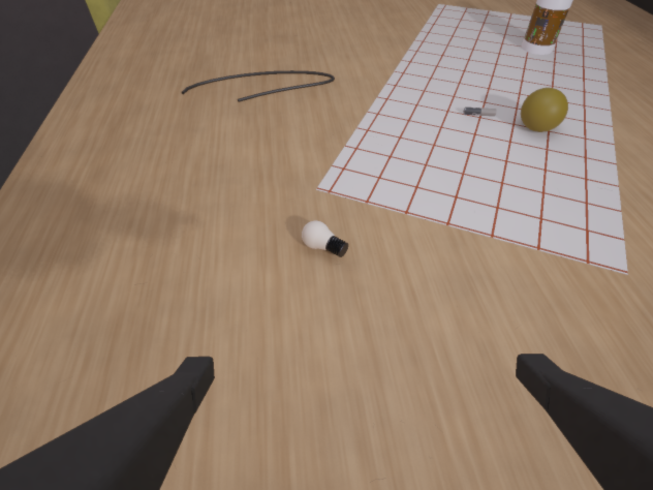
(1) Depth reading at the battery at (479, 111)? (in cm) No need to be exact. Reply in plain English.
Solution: From the lens, the battery at (479, 111) is about 57 cm away.
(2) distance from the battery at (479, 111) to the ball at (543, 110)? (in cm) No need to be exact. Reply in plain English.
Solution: The distance of the battery at (479, 111) from the ball at (543, 110) is about 9 cm.
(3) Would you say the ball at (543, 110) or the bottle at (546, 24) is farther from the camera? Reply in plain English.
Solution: Comparing how far the ball at (543, 110) and the bottle at (546, 24) are from the camera, the farther is the bottle.
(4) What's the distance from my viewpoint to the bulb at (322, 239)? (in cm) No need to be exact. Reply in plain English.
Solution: The estimated depth of the bulb at (322, 239) from the camera is 39 cm.
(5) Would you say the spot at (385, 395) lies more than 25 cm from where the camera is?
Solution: yes
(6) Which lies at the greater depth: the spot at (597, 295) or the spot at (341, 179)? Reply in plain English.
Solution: From the camera's viewpoint, the farther of the spot at (597, 295) and the spot at (341, 179) is the spot at (341, 179).
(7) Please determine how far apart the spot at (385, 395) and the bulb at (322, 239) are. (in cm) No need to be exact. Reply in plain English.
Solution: Going straight from the spot at (385, 395) to the bulb at (322, 239) covers 15 cm.
